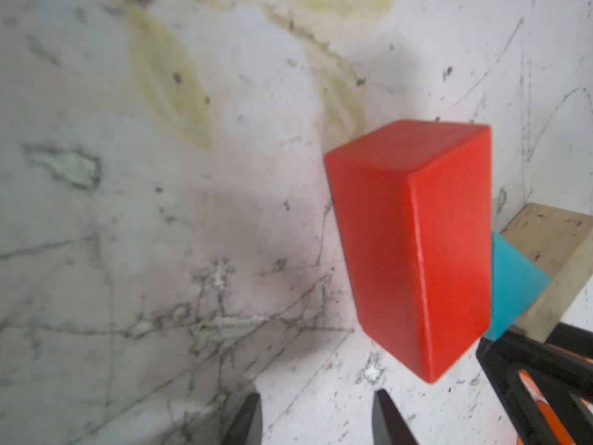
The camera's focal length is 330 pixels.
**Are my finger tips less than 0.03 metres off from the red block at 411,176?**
No.

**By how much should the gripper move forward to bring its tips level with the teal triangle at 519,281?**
Around 29 millimetres.

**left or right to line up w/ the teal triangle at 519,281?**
Right.

